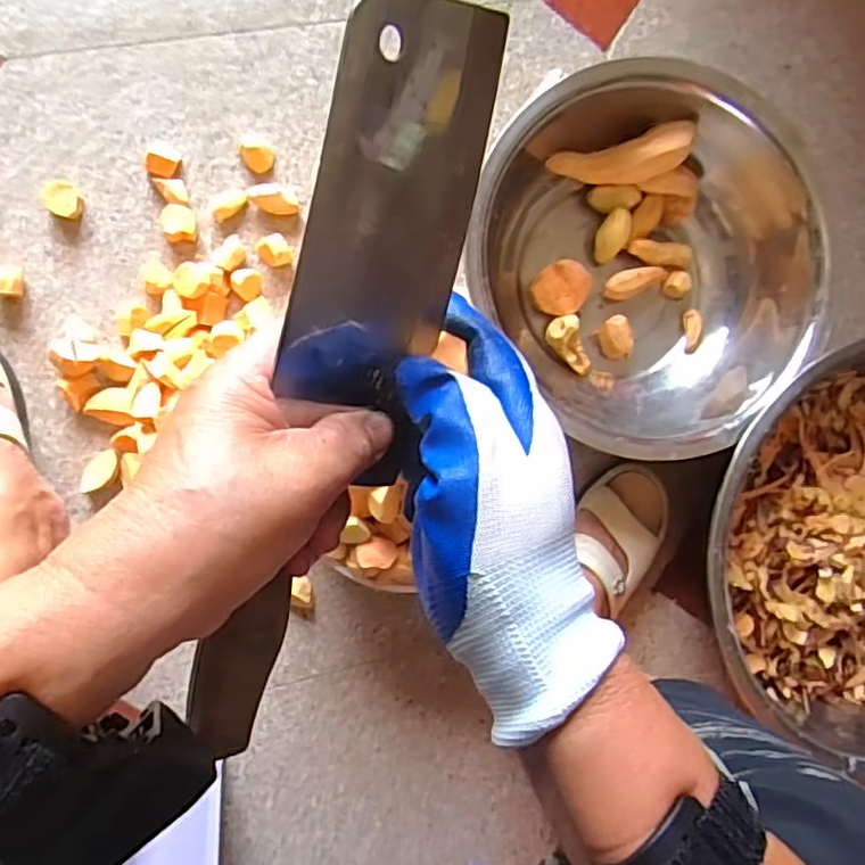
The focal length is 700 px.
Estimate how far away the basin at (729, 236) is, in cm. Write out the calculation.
Endpoints: (646, 56), (646, 461)
Real size ≈ 38.5 cm
Apparent size = 461 − 56 = 405 px
Distance from the camera = focal length × real size / apparent size = 700 × 38.5 / 405 = 66.5 cm
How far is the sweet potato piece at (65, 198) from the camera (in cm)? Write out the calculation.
Endpoints: (42, 200), (84, 200)
Real size ≈ 3.8 cm
Apparent size = 84 − 42 = 42 px
Distance from the camera = focal length × real size / apparent size = 700 × 3.8 / 42 = 63.3 cm
